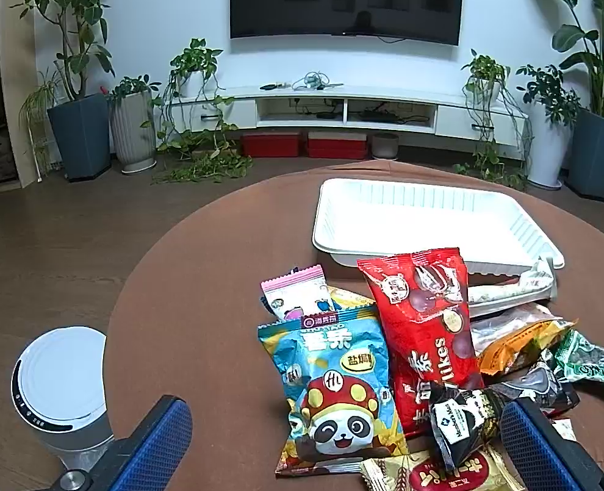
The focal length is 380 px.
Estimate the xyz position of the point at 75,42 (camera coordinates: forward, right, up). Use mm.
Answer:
(1954, -1570, 1425)

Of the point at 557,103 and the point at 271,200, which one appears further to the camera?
the point at 557,103

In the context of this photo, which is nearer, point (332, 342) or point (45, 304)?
point (332, 342)

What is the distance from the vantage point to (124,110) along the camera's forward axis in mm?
2107

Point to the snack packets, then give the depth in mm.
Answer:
[418, 360], 252 mm

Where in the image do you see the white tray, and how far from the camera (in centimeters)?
(418, 213), 54.8 centimeters

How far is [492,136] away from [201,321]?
2204 millimetres

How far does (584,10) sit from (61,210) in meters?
3.745

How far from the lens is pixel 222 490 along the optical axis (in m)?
0.229

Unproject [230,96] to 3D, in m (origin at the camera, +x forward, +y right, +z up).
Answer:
(2.120, -0.438, 0.897)

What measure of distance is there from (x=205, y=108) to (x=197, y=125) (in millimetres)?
119

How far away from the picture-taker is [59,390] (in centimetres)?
43.7

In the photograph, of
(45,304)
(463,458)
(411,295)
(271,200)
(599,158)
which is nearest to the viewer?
(463,458)

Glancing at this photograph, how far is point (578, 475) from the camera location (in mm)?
54

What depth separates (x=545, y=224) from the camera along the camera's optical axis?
0.555 metres

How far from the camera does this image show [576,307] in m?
0.383

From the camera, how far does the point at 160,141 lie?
229.9cm

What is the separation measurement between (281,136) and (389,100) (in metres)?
0.703

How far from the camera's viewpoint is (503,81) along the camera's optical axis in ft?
6.328
